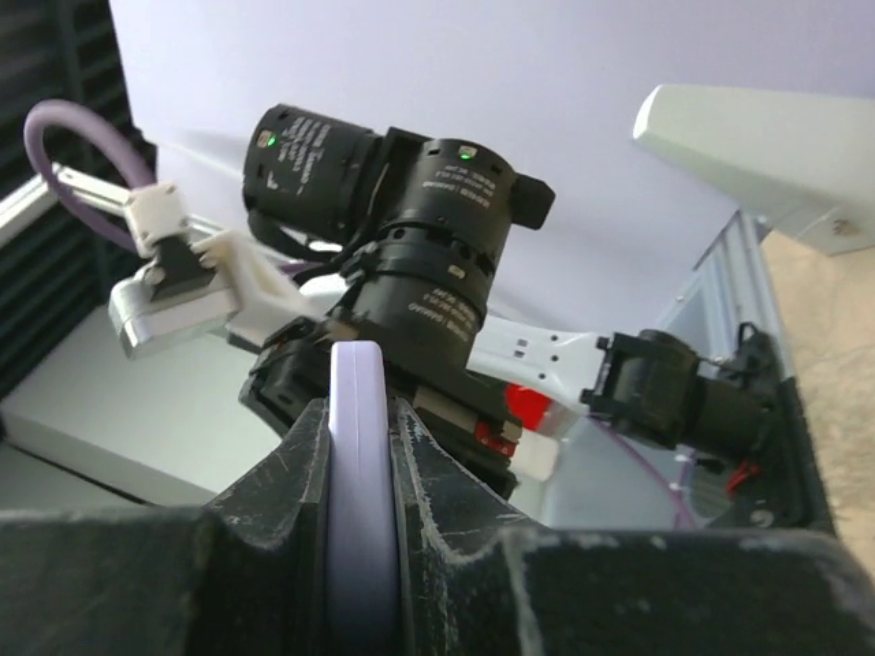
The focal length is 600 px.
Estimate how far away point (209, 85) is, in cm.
89.3
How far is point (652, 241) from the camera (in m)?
0.736
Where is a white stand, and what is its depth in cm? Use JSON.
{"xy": [823, 160], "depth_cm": 41.6}
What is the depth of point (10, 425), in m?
3.559
